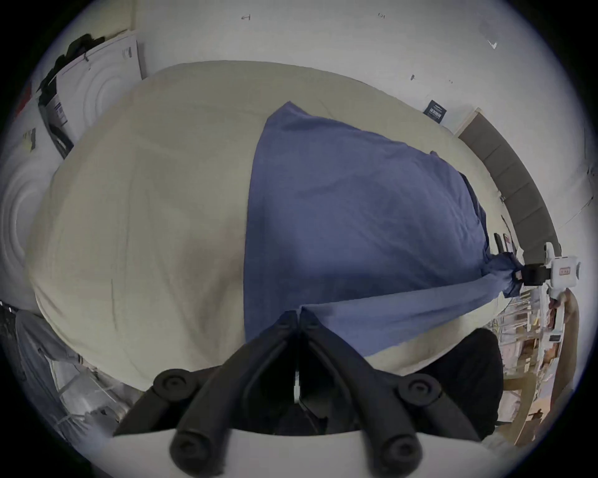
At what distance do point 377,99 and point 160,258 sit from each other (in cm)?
89.1

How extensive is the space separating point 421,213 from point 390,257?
126mm

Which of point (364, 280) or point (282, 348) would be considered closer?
point (282, 348)

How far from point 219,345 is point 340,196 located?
9.31 inches

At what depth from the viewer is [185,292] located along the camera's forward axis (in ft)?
0.515

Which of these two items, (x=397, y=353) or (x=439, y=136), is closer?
(x=397, y=353)

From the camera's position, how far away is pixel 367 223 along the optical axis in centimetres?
23.0

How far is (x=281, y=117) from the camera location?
27.8 cm

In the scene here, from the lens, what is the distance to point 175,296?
0.152m

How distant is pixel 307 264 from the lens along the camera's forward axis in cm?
19.6

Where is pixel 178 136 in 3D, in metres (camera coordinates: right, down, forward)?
(-0.218, -0.188, 0.234)

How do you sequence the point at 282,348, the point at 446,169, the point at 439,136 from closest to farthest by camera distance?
the point at 282,348 → the point at 446,169 → the point at 439,136

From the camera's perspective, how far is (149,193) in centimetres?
18.4

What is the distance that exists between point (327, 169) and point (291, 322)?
0.743ft

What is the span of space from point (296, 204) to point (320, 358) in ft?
0.595

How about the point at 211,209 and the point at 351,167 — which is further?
the point at 351,167

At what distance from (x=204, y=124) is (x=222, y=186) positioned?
170mm

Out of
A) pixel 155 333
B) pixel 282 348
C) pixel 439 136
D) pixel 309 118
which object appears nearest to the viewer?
pixel 282 348

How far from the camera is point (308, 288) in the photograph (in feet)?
0.609

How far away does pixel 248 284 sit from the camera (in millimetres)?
176

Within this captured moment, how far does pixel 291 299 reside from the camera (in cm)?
17.8

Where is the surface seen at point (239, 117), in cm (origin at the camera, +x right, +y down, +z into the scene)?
(-11.8, -24.2, 28.2)

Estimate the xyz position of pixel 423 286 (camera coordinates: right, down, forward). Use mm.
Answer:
(187, 70, 218)
